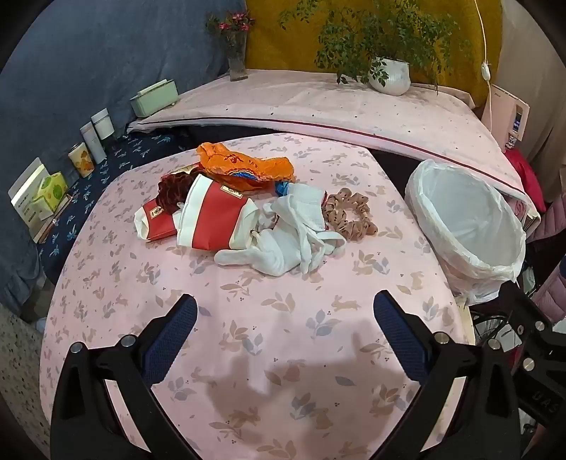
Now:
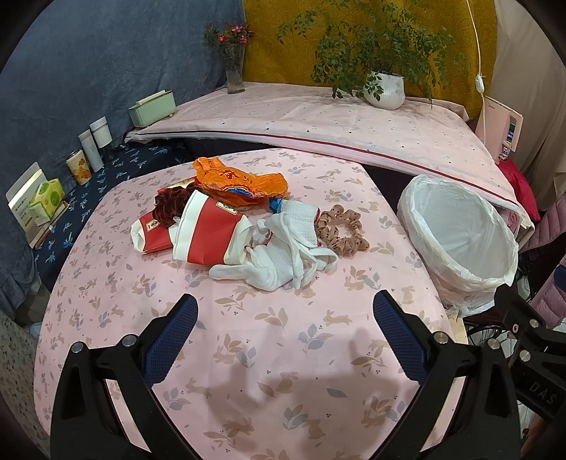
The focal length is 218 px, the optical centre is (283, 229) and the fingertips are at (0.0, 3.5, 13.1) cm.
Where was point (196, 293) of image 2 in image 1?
[201, 280]
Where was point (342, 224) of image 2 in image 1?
[350, 208]
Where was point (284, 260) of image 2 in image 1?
[291, 244]
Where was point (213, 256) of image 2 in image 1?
[218, 241]
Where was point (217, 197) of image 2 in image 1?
[221, 182]
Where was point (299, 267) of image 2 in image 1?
[307, 251]
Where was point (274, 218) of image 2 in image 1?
[280, 201]
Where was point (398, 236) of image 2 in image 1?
[406, 220]
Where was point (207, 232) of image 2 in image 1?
[211, 217]
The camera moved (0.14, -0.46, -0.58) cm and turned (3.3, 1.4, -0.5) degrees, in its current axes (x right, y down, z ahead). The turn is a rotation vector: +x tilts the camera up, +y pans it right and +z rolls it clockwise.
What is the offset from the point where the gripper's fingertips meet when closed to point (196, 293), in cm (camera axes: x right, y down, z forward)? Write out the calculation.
In image 1: (201, 280)
Lens distortion: small
Corrected for the turn = (201, 280) rotated by (-3.3, -1.4, 0.5) degrees = (193, 293)
Disparity in x = 193 - 196 = -3 px, too small to triangulate
Estimated depth ≈ 24.3 cm
Right of the camera ≈ -10.7 cm
Down from the camera ≈ 7.8 cm
Offset = (right, down, depth) - fingertips = (-10.7, 7.8, 24.3) - (0.0, 3.5, 13.1) = (-10.7, 4.3, 11.2) cm
If I closed now, would that point be between the fingertips? no
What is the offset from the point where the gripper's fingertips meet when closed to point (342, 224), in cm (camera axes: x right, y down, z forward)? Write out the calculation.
In image 1: (350, 208)
Lens distortion: small
Corrected for the turn = (350, 208) rotated by (-3.3, -1.4, 0.5) degrees = (344, 221)
Disparity in y = 221 - 224 = -3 px, too small to triangulate
Estimated depth ≈ 30.4 cm
Right of the camera ≈ 8.4 cm
Down from the camera ≈ -0.7 cm
Offset = (right, down, depth) - fingertips = (8.4, -0.7, 30.4) - (0.0, 3.5, 13.1) = (8.4, -4.2, 17.3) cm
If I closed now, would that point be between the fingertips? no
